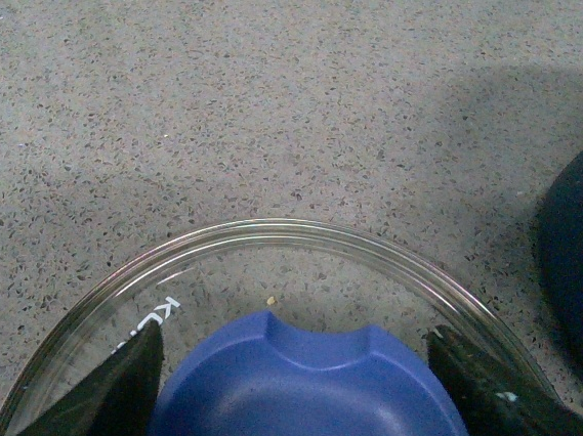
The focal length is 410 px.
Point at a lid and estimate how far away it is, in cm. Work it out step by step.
Pixel: (274, 404)
Endpoints: (156, 401), (449, 400)
Span in the image = √((449 - 156)² + (401 - 400)²) = 293 px
Actual span ≈ 5.5 cm
Distance from the camera = focal length · actual span / span in the image = 410 · 5.5 / 293 = 7.7 cm
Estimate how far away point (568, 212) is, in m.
0.14
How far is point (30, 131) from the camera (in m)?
0.19
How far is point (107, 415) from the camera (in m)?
0.07
